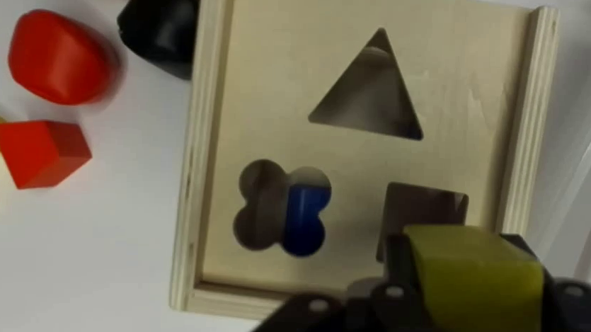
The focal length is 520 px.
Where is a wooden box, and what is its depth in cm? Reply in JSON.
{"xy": [301, 30], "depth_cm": 20.8}
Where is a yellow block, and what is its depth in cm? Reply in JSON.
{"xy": [480, 275], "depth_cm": 13.3}
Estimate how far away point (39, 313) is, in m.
0.354
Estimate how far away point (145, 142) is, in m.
0.343
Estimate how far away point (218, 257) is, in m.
0.217
